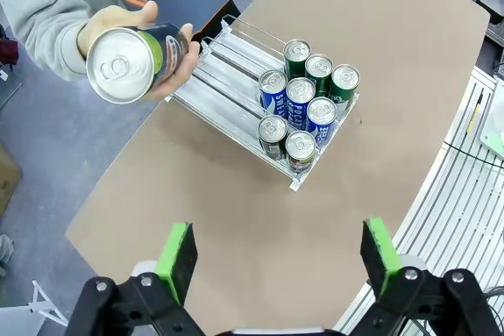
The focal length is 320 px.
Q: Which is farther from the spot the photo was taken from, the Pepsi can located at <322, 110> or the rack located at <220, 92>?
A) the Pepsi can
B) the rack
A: B
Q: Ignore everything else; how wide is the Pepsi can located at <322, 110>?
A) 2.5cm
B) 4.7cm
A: B
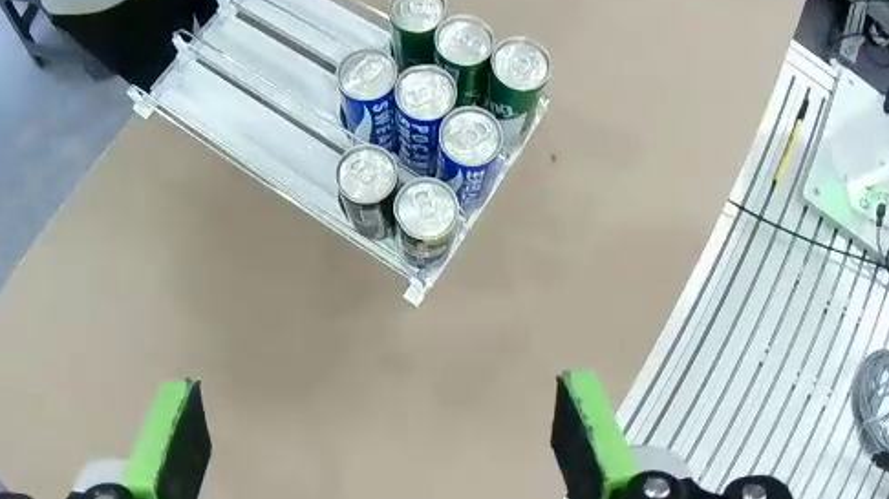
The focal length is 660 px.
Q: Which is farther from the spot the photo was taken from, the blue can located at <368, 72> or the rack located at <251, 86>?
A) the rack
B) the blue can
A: A
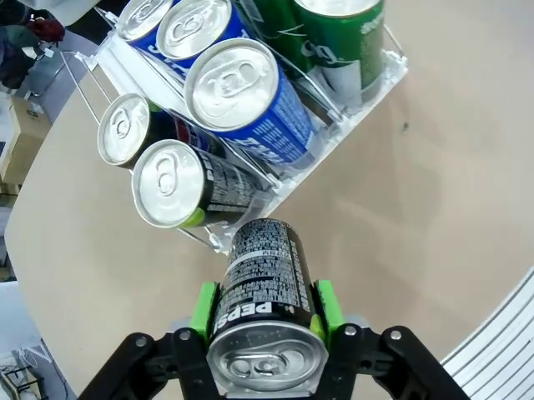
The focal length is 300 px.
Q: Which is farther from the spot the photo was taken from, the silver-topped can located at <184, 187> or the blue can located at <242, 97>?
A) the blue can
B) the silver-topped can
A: B
